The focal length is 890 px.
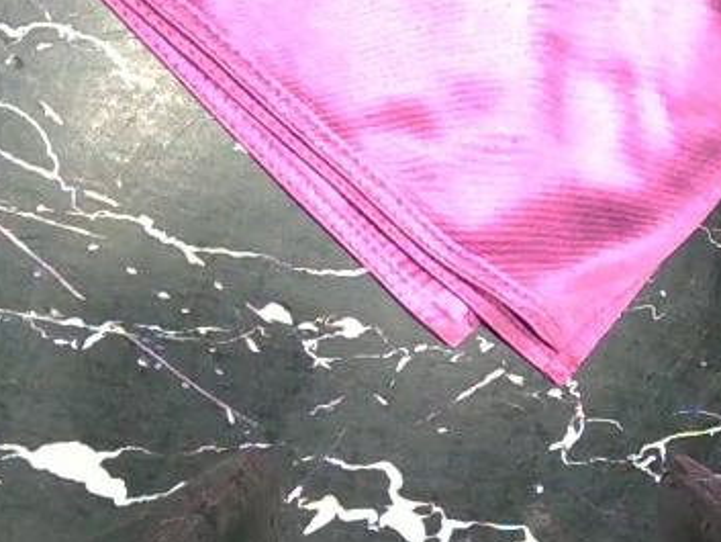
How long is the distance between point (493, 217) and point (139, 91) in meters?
0.103

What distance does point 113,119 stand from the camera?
0.248 meters

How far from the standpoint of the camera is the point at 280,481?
26.4cm

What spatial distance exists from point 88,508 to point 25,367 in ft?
0.142

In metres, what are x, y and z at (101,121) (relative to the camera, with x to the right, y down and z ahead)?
(-0.067, -0.038, 0.248)

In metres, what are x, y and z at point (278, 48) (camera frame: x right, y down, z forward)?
(-0.021, -0.060, 0.252)

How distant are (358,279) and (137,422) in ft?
0.244

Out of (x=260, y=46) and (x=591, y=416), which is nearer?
(x=260, y=46)

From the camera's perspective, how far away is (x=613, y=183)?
10.68 inches

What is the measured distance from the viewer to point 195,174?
0.253 m

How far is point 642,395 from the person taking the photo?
0.282 m

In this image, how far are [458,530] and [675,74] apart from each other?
0.159 m

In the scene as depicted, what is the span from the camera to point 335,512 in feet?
0.878

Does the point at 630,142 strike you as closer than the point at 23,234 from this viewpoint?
No

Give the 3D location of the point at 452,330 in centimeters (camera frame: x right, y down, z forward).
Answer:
(2.8, 1.8, 26.7)

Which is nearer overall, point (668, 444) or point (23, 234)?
point (23, 234)

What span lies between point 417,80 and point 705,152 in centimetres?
9.6

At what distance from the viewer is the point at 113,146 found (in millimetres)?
249

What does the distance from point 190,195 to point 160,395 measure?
5.7 centimetres

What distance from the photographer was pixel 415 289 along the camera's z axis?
26.5 cm

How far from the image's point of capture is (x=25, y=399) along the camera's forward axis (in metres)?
0.250
